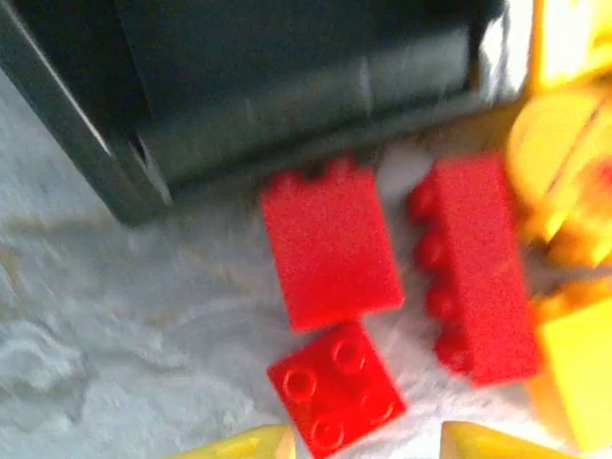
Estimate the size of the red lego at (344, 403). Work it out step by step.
Real size ~ 3.2 cm
Edges: (310, 343), (363, 437)
Apparent size = sqrt((363 - 310)**2 + (437 - 343)**2) = 108 px
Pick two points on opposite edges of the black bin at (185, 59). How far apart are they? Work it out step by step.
Real size ~ 12.6 cm
Edges: (11, 77), (524, 77)
Apparent size = 524 - 11 = 513 px
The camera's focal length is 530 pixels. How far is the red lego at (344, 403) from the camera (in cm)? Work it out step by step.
Distance from the camera = focal length * real size / apparent size = 530 * 3.2 / 108 = 15.7 cm
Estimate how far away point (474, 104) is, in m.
0.149
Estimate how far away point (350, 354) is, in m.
0.155
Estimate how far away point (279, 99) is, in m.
0.136
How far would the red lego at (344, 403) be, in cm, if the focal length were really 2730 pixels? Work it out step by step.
Distance from the camera = focal length * real size / apparent size = 2730 * 3.2 / 108 = 80.9 cm
